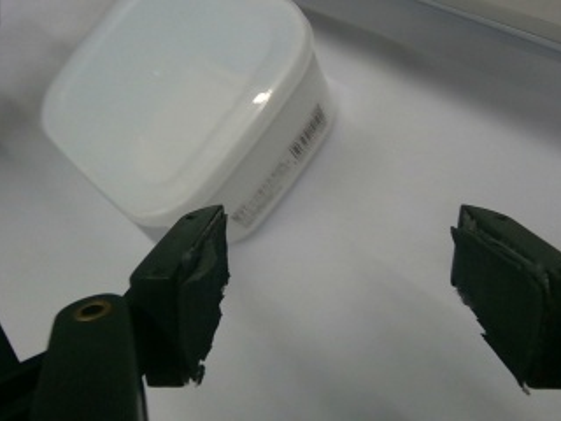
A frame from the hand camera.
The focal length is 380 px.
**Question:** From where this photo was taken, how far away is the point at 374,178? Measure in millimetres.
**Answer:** 189 mm.

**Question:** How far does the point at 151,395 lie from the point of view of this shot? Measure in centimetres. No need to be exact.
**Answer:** 20 cm.

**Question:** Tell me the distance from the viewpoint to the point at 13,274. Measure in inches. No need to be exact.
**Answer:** 10 in.

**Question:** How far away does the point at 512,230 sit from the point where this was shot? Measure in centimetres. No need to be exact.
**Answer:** 8 cm.

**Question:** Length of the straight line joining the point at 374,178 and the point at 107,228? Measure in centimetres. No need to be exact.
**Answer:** 17 cm.

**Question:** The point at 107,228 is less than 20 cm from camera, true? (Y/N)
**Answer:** N.

